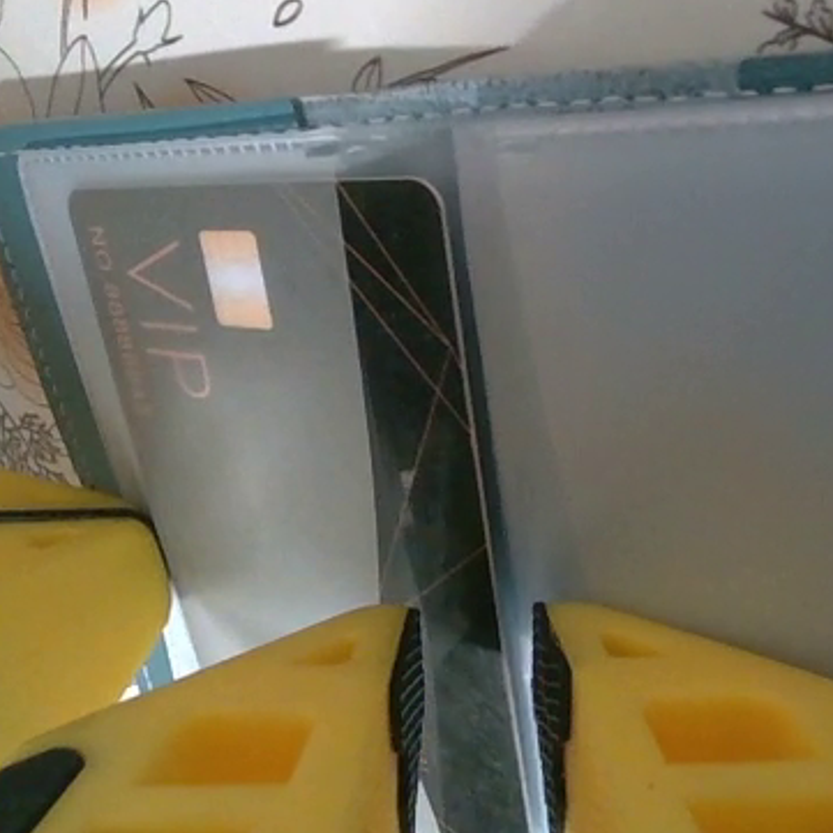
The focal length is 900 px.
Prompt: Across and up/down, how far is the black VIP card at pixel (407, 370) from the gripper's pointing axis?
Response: 0.7 centimeters left / 2.7 centimeters up

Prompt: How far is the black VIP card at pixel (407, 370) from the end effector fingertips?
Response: 3.0 centimeters

